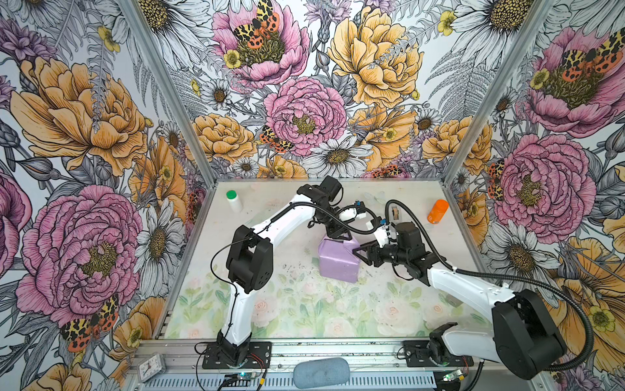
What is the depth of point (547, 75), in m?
0.738
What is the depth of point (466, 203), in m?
1.130
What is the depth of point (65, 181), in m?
0.553
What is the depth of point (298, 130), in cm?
107.9
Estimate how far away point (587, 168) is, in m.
0.629
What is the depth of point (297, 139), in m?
1.114
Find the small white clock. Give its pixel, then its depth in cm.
(154, 366), 71.4 cm
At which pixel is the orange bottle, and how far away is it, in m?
(438, 209), 1.020 m
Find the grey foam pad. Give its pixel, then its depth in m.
(330, 371), 0.697 m
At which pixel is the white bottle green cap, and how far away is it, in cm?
(233, 199), 105.7 cm
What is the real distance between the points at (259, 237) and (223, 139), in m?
0.733
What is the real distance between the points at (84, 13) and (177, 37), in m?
0.248
